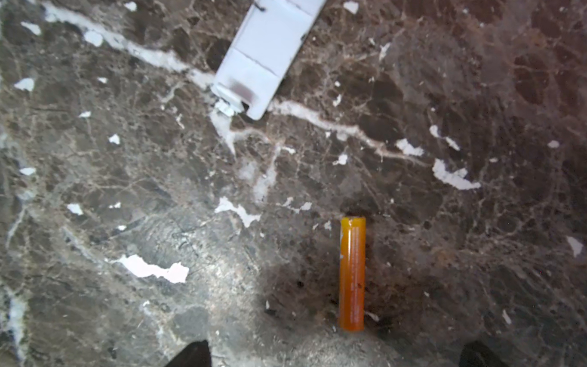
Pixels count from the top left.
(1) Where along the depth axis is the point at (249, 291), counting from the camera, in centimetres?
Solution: 12.9 centimetres from the camera.
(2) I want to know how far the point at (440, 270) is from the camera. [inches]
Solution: About 4.5 inches from the camera.
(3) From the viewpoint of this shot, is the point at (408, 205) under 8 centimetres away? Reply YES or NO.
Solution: NO
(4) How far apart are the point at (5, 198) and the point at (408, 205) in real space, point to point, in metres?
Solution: Roughly 0.178 metres in a straight line.
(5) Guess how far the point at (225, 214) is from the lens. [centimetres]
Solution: The camera is 13.0 centimetres from the point at (225, 214).
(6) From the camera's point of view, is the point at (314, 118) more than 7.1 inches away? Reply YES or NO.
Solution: NO
